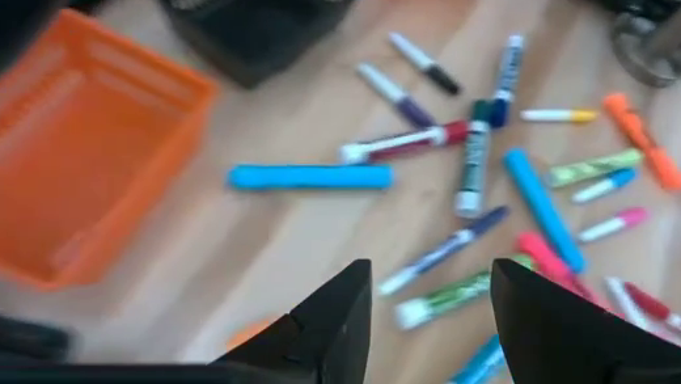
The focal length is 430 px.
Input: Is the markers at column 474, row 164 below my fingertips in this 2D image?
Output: no
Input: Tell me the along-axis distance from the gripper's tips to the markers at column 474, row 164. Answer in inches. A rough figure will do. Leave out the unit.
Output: 10
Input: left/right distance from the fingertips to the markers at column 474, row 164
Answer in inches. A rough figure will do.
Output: right 2
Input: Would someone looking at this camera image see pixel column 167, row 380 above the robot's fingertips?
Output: no
